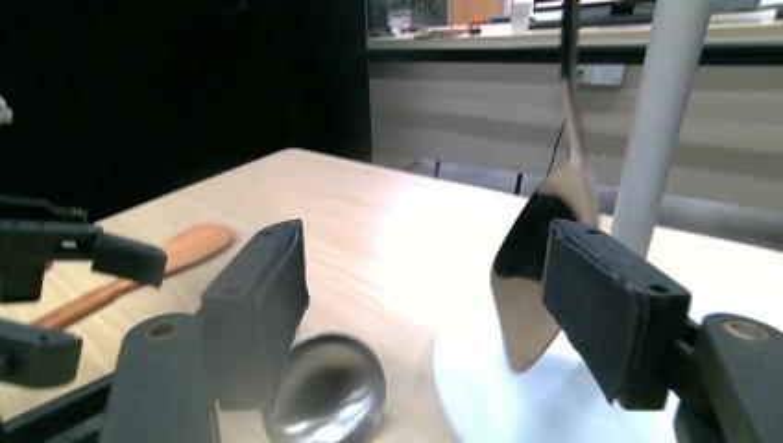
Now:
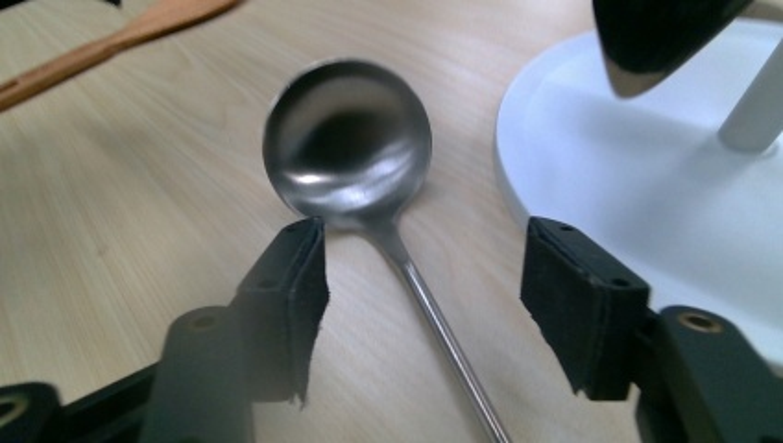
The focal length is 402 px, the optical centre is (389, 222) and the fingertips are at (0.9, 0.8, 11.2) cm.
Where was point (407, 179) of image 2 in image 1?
[367, 418]
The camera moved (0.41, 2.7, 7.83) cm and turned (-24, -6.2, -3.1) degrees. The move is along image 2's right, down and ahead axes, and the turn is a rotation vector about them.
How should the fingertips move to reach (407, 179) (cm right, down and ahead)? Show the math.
Same point in image 1: (367, 418)
Lens distortion: small
Corrected for the turn = (367, 418) rotated by (24, 6.2, 3.1) degrees = (406, 236)
Parallax in y = 236 − 179 = 57 px
Pixels from centre = 236 − 222 = 14 px
Depth = (focal length × move down − pixels from centre × move ahead) / parallax = (402 × 2.7 − 14 × 7.83) / 57 = (1085.4 − 109.62) / 57 = 975.78 / 57 = 17.1 cm
Right of the camera = (x − centre x) × depth / focal length = (407 − 389) × 17.1 / 402 = 0.8 cm
Down from the camera = (y − centre y) × depth / focal length = (179 − 222) × 17.1 / 402 = -1.8 cm
From the fingertips = (right, down, depth) − fingertips = (0.8, -1.8, 17.1) − (0.9, 0.8, 11.2) = (-0.1, -2.6, 5.9) cm
Between the fingers? no
